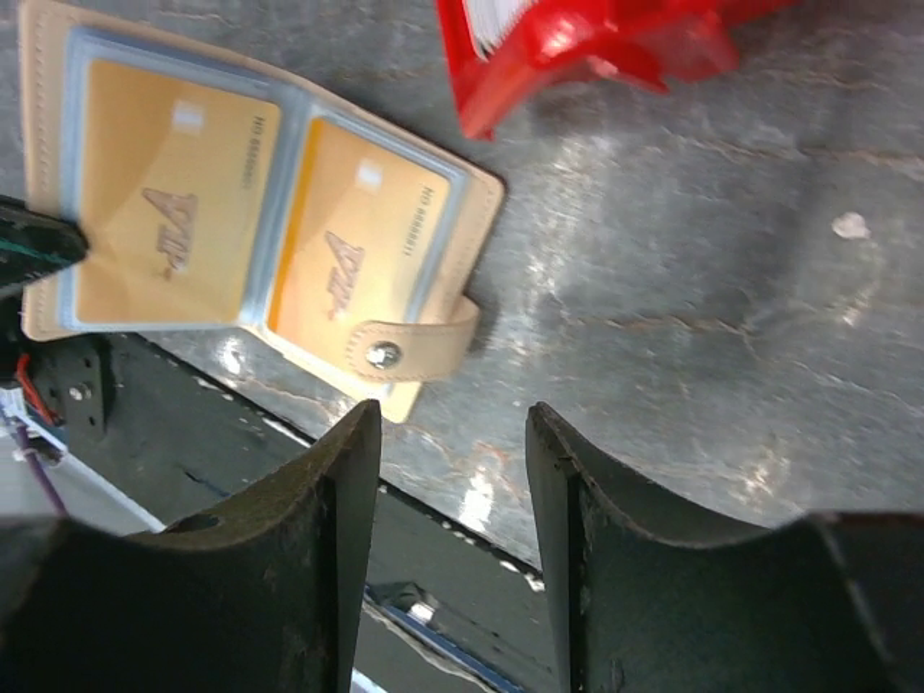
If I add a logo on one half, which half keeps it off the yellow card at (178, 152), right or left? right
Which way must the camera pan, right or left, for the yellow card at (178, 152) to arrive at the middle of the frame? left
